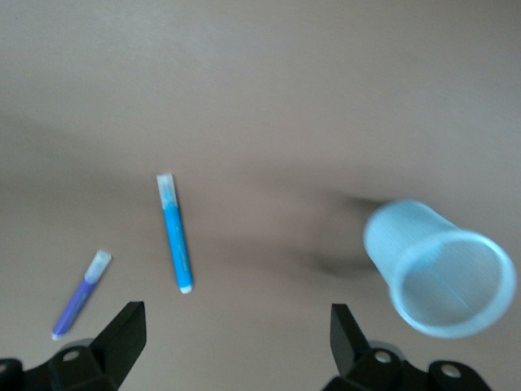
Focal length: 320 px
Sideways move to line up with the marker at pixel <102, 258>, please.
left 165 mm
Sideways move to line up with the pale blue cup at pixel <449, 277>, please.
right 192 mm
In the direction the fingers point, how far is the pale blue cup at pixel <449, 277> ahead of the jaws?
approximately 131 mm
Would moving the gripper 400 mm in its pointing direction leave it still before the marker at pixel <102, 258>? Write 1 for yes and 0 for no.
0
